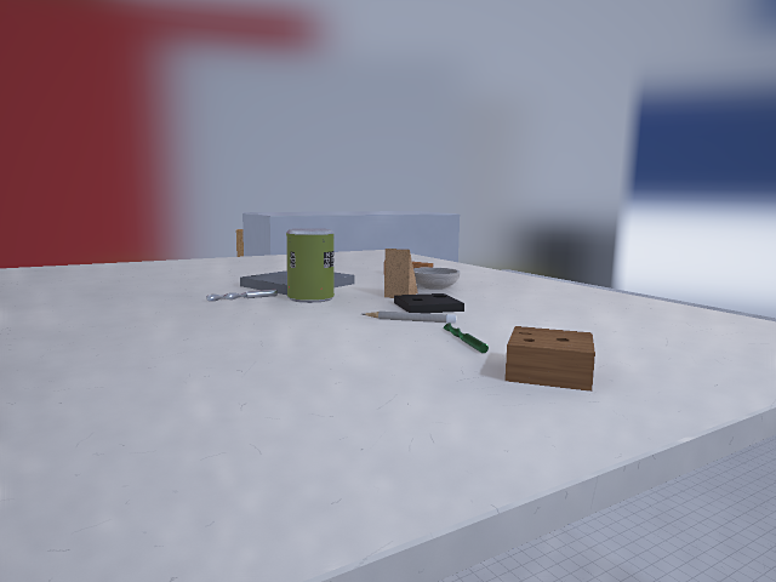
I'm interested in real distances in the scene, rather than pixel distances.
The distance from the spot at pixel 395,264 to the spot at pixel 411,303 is 4.5 in.
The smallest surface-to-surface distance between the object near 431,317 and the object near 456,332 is 1.3 in.
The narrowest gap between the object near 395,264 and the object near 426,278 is 1.0 in.
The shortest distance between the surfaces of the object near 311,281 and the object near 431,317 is 4.7 in.
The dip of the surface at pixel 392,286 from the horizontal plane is 90°.
